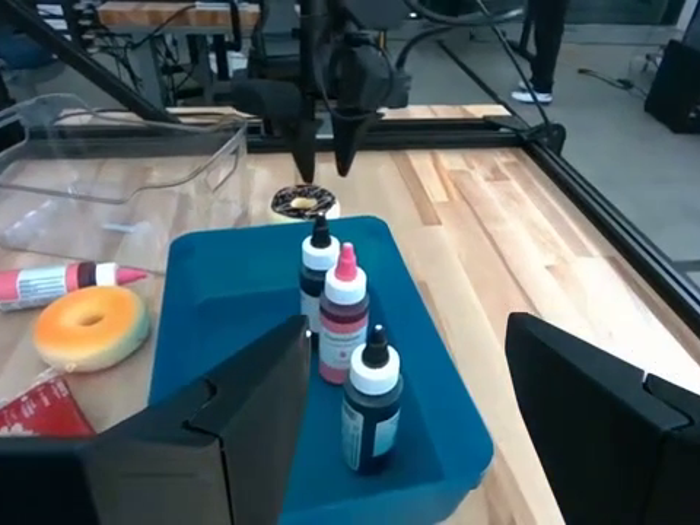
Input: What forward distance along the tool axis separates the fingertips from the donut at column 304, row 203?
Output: Around 41.8 centimetres forward.
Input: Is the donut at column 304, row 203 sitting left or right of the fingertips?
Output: The donut at column 304, row 203? left.
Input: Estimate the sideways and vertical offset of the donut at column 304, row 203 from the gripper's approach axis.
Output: It's 9.0 centimetres left and 7.3 centimetres down in the gripper's frame.
